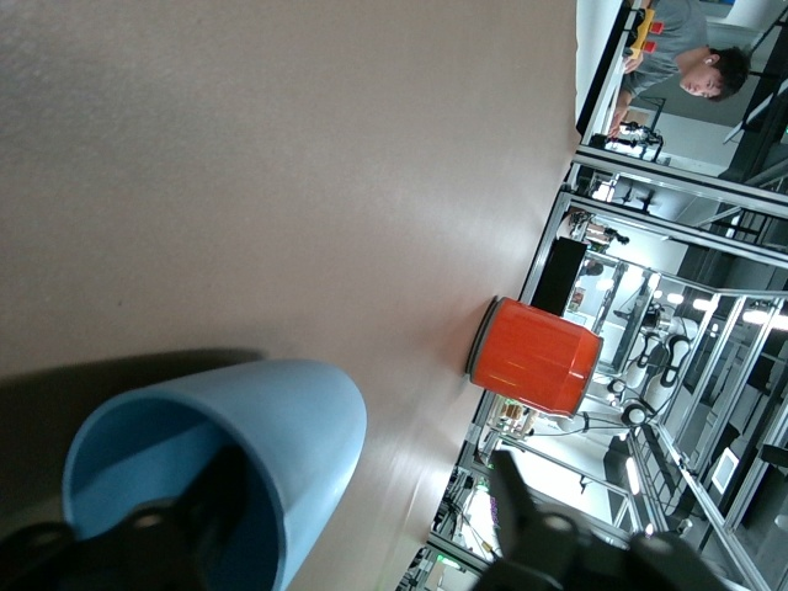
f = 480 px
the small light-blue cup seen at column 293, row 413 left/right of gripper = left
